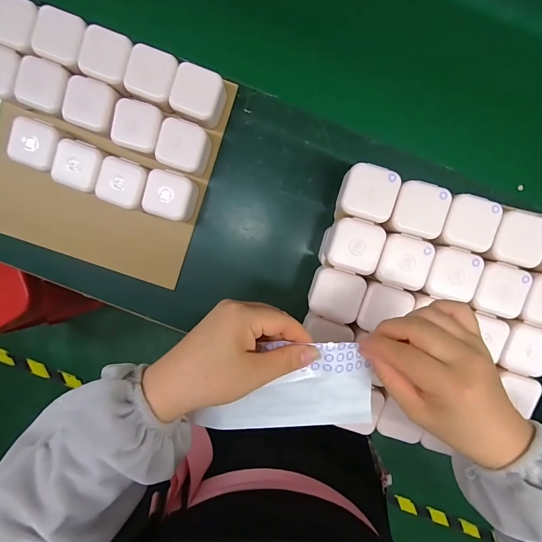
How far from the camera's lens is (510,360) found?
1.190 feet

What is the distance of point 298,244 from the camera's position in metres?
0.454

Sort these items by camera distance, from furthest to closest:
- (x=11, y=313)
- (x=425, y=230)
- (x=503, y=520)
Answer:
(x=11, y=313), (x=425, y=230), (x=503, y=520)

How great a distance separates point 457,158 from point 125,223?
54.8 centimetres

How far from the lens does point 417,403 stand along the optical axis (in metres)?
0.241

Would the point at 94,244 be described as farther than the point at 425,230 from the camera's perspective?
Yes

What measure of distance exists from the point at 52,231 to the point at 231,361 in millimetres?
444

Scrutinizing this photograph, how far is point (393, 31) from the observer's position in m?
0.434

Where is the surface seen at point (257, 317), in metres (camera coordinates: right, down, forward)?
(-0.010, 0.034, 0.239)

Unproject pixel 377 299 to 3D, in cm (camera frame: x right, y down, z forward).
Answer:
(11.6, 3.1, 35.7)

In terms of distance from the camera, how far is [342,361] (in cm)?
27.1

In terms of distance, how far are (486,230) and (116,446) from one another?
0.386m

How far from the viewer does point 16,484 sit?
0.214 m

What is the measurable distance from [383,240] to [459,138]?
0.656ft

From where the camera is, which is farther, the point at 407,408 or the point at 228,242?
the point at 228,242

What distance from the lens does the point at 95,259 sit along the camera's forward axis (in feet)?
1.908

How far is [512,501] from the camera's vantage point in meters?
0.219

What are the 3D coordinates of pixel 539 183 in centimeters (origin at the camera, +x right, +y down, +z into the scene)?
(35.3, -11.5, 42.9)

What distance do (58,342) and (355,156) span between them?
1299 millimetres

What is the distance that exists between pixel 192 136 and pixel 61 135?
15.7 centimetres

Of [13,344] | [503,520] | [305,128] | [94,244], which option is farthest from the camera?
[13,344]

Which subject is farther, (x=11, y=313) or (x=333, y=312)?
(x=11, y=313)

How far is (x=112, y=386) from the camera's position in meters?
0.212
